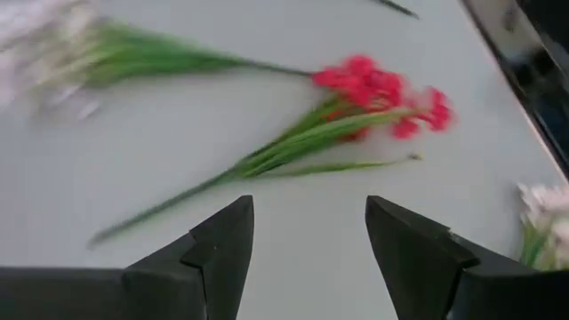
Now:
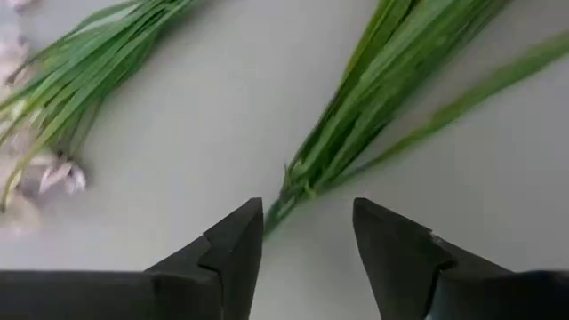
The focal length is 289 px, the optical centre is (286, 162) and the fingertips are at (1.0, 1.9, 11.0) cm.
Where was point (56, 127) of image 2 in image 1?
[102, 71]
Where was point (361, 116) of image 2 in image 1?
[278, 154]
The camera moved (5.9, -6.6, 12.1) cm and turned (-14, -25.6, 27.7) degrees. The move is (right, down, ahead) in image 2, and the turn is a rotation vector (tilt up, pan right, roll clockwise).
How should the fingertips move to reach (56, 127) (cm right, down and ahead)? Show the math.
In image 1: (102, 71)
Lens distortion: small
Without the rotation = (102, 71) rotated by (14, 25.6, -27.7) degrees = (208, 73)
Shift in x = 208 - 56 = 152 px
Pixels from centre = 208 - 286 = -78 px
Depth = (focal length · move right - pixels from centre · move ahead) / shift = (289 · 5.9 - (-78) · 12.1) / 152 = (1705.1 - (-943.8)) / 152 = 2648.9 / 152 = 17.4 cm
Right of the camera ≈ -14.1 cm
Down from the camera ≈ -2.2 cm
Offset = (right, down, depth) - fingertips = (-14.1, -2.2, 17.4) - (1.0, 1.9, 11.0) = (-15.1, -4.1, 6.4) cm
Would closing now pinch that exact spot? no
